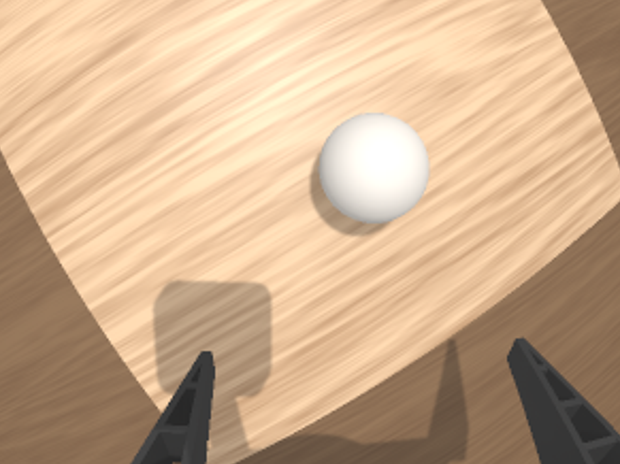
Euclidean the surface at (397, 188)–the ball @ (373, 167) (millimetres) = 11
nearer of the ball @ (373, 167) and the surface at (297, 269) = ball @ (373, 167)
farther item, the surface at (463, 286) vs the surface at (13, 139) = surface at (463, 286)
